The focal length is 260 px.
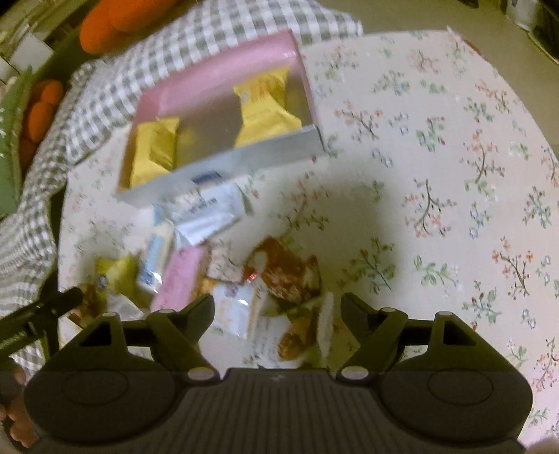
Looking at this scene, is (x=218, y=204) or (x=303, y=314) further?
(x=218, y=204)

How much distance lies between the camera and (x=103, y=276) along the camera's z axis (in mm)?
269

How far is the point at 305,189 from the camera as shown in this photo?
0.243 metres

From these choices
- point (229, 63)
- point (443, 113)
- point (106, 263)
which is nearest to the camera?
point (443, 113)

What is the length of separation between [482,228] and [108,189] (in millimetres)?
495

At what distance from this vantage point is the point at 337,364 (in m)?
0.192

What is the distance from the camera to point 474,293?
0.170m

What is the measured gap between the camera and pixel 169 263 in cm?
24.1

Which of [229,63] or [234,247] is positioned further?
[229,63]

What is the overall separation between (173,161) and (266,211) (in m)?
0.153

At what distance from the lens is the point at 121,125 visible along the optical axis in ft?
1.272

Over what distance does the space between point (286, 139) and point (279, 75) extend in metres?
0.099

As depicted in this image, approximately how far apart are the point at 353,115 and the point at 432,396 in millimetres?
272

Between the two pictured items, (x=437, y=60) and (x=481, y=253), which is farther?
(x=437, y=60)

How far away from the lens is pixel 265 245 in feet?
0.670

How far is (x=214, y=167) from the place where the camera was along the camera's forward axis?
0.248 metres

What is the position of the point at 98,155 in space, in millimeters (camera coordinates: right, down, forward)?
(-339, -156, 391)

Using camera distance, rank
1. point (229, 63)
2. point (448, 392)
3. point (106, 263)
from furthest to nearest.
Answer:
point (229, 63)
point (106, 263)
point (448, 392)

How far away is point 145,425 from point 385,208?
22.5 centimetres

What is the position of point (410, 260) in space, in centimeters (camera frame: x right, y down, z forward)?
(11.2, 2.0, 19.7)

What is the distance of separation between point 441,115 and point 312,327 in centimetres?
25.6

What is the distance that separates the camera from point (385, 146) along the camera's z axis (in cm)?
23.0

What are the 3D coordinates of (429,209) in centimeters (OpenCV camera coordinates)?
(13.6, -2.4, 20.2)
